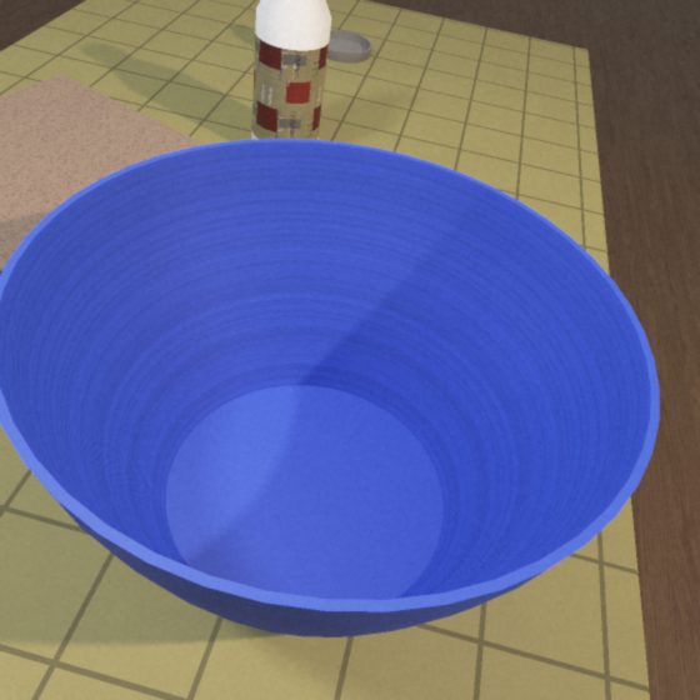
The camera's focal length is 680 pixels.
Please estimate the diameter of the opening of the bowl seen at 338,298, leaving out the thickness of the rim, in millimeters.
~240 mm.
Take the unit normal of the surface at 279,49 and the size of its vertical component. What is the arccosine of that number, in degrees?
~89°.
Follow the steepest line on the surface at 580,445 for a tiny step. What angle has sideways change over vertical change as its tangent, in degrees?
~19°.
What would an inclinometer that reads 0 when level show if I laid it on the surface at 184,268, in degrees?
~70°.
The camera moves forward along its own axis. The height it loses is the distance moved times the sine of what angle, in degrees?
~44°.
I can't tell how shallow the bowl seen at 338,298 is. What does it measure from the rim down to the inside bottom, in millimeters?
~130 mm.
